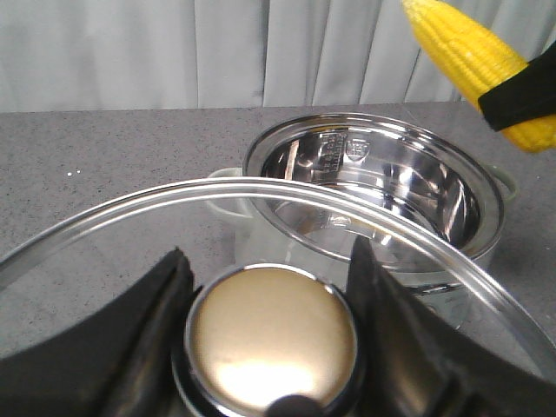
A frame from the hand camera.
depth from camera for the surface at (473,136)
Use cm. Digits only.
75.4

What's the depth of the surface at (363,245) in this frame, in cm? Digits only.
12.0

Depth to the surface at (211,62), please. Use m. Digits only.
0.703

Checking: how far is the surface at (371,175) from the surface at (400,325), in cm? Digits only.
43.1

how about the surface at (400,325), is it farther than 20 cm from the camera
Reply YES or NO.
NO

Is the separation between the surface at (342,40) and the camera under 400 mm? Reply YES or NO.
NO

